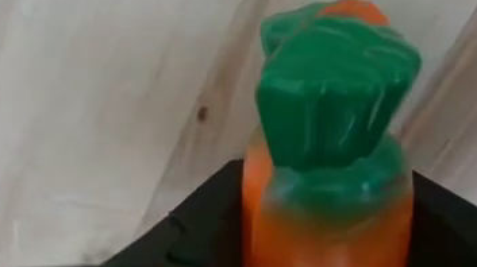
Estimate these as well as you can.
The separation between the fingertips and the orange carrot at column 326, row 242 measures 4.1 cm.
